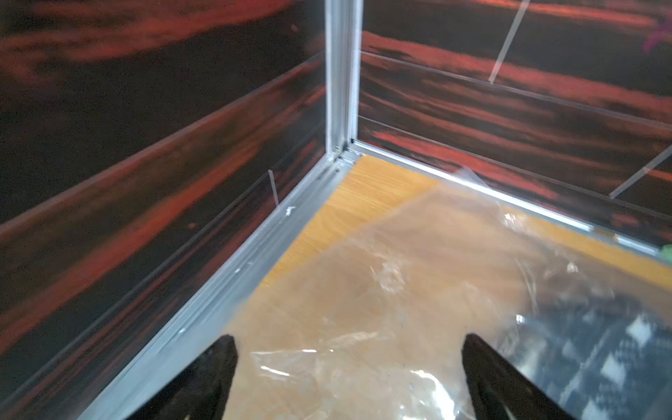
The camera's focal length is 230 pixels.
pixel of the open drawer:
Not in this picture
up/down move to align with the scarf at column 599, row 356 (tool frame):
Down 6.2 inches
